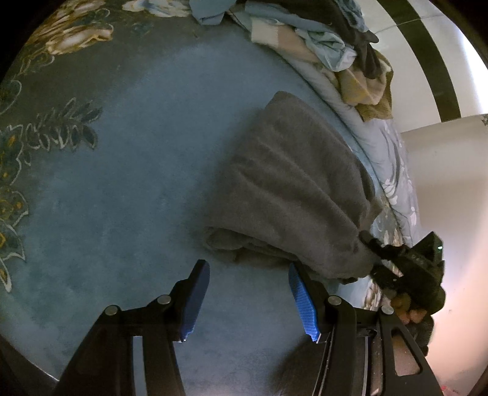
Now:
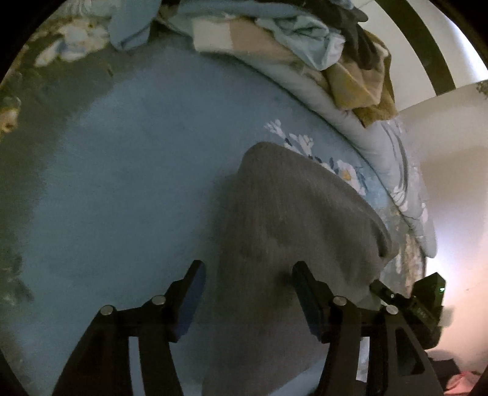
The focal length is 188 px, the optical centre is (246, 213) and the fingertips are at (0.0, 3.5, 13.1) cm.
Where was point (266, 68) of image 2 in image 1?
[295, 63]
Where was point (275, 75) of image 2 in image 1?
[300, 69]
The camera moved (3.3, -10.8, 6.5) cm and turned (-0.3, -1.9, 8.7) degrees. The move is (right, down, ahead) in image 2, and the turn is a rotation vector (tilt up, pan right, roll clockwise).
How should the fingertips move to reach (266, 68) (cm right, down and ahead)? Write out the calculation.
Same point in image 1: (295, 63)
Lens distortion: too large to triangulate
Estimated depth: about 21.5 cm
Right of the camera: about 2.9 cm
Down from the camera: about -21.5 cm
Offset = (right, down, depth) - fingertips = (2.9, -21.5, 21.5) - (0.0, 3.5, 13.1) = (2.9, -25.0, 8.4) cm
Between the fingers? no
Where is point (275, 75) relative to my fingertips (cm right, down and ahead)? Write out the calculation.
Same point in image 1: (300, 69)
Lens distortion: too large to triangulate
Estimated depth: about 22.5 cm
Right of the camera: about 4.3 cm
Down from the camera: about -20.9 cm
Offset = (right, down, depth) - fingertips = (4.3, -20.9, 22.5) - (0.0, 3.5, 13.1) = (4.3, -24.4, 9.4) cm
Between the fingers? no
